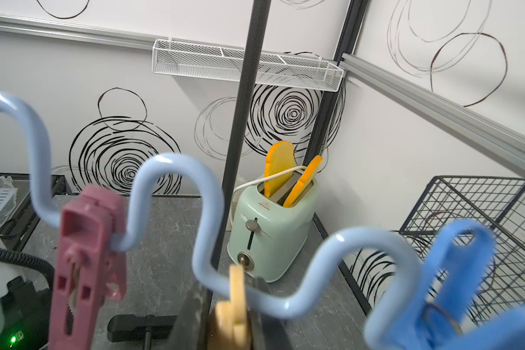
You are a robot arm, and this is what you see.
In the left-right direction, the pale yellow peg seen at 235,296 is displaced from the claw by 0.2 cm to the right.
